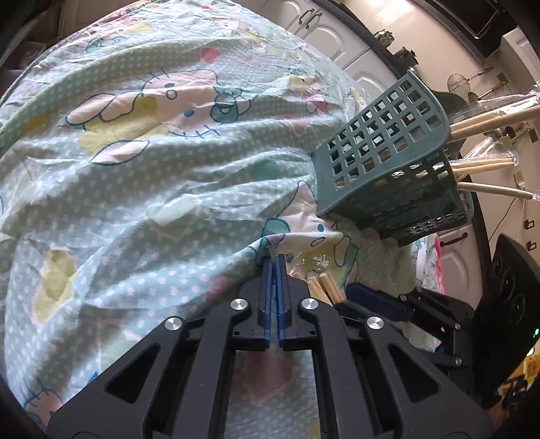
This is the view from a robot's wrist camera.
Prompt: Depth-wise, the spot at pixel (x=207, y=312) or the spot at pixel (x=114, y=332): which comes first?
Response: The spot at pixel (x=114, y=332).

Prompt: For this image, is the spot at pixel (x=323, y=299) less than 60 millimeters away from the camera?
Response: No.

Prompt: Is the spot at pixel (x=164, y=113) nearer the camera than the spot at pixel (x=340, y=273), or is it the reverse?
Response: The spot at pixel (x=164, y=113).

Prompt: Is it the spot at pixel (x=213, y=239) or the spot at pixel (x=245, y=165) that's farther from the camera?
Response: The spot at pixel (x=245, y=165).

